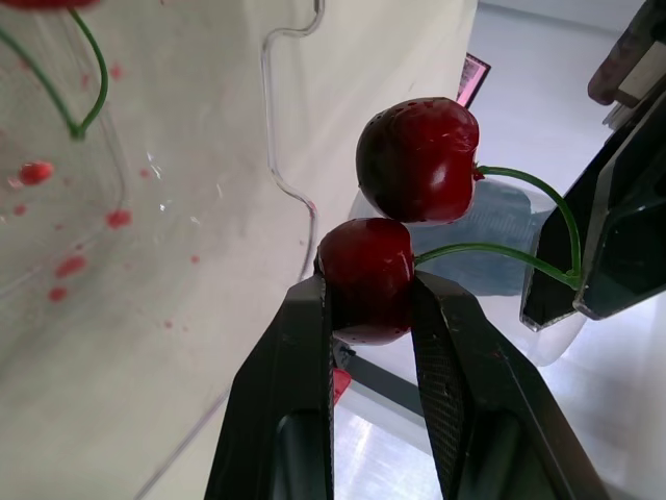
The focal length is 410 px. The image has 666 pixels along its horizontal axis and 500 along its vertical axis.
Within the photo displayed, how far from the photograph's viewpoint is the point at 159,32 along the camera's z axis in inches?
5.99

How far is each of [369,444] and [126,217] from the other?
0.741 meters

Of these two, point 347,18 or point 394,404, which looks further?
point 394,404

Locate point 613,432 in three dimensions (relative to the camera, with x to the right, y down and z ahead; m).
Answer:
(0.557, 0.365, 0.804)

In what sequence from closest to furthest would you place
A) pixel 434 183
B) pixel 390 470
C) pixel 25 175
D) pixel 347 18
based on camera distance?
pixel 434 183 → pixel 25 175 → pixel 347 18 → pixel 390 470

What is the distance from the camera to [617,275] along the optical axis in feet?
0.313

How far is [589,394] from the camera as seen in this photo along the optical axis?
2.723 ft

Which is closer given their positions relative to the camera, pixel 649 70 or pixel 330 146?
pixel 649 70

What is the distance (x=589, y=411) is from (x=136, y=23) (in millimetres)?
985

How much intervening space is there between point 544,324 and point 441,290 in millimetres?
48

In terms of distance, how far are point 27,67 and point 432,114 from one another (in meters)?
0.114

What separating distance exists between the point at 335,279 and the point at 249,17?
157 millimetres

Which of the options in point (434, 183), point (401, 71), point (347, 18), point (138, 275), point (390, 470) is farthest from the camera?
point (390, 470)

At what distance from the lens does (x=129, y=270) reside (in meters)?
0.179

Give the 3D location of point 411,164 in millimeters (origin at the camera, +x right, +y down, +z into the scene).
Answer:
(17, -19, 90)

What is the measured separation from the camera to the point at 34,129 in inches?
4.92

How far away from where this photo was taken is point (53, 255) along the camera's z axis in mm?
146

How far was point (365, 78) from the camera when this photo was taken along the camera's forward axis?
336 millimetres

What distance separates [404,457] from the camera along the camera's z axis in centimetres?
76.7

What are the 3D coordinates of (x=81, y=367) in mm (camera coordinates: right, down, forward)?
(-108, 50, 173)

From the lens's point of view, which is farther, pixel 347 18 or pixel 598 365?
pixel 598 365

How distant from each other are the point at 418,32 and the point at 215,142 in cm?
30.0

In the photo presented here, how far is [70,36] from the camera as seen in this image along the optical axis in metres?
0.121
